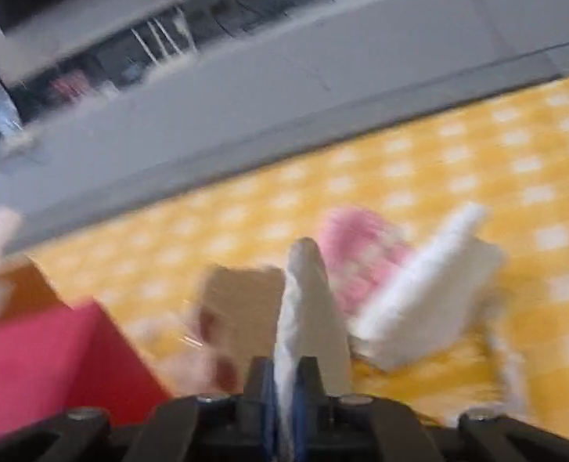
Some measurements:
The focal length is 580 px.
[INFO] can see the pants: NO
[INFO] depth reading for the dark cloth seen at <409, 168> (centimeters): can't see any dark cloth
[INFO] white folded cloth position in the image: <434, 292>
